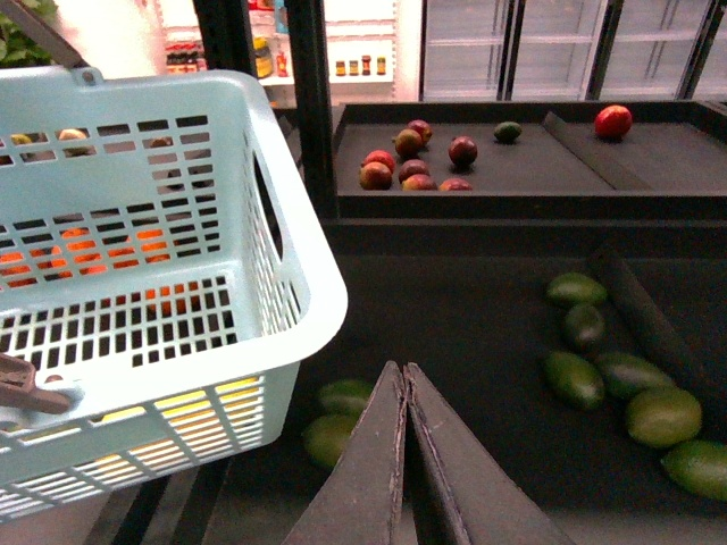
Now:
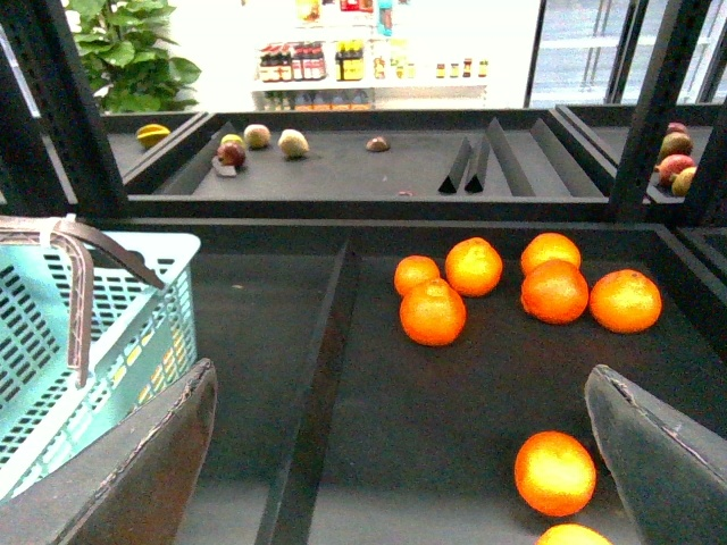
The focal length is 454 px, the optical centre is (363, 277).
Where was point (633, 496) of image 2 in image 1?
on the gripper
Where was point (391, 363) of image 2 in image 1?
hidden
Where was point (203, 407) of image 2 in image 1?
on the gripper
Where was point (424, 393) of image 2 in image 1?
hidden
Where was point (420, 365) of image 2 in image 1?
hidden
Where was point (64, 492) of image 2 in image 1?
on the gripper
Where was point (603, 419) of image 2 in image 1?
on the gripper
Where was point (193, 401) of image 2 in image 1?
on the gripper
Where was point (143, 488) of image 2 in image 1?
on the gripper
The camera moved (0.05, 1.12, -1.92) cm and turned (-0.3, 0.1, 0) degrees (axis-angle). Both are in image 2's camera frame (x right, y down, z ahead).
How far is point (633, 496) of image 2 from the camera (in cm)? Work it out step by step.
Same point in image 1: it moves with the camera, so can't triangulate
Depth: about 8.5 cm
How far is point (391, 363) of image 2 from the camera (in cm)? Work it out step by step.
Same point in image 1: hidden, so can't triangulate
Depth: about 65.9 cm
